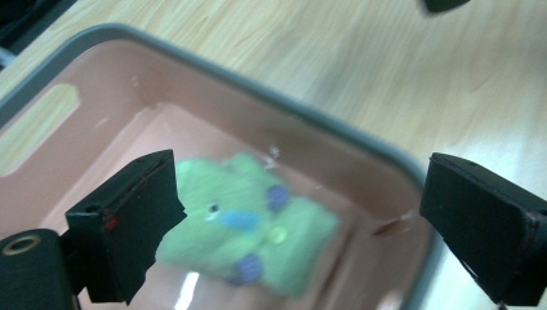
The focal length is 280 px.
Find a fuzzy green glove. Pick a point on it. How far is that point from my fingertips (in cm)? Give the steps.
Where the fingertips would meet: at (298, 171), depth ~ 11.2 cm
Fuzzy green glove: at (256, 231), depth ~ 17.3 cm
Ahead = object depth - fingertip depth = 17.3 - 11.2 = 6.1 cm
Right of the fingertips ~ -2.1 cm
Down from the fingertips ~ 4.1 cm
Distance = sqrt(ahead**2 + right**2 + down**2) = sqrt(6.1**2 + (-2.1)**2 + 4.1**2) = 7.6 cm
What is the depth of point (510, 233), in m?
0.062
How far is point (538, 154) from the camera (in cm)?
21.0
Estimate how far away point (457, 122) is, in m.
0.229
